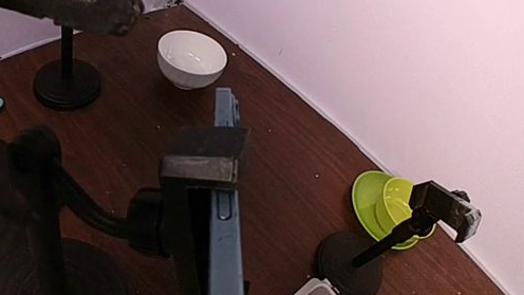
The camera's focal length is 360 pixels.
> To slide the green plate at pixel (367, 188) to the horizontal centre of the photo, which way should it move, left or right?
left
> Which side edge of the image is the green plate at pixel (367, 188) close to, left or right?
right
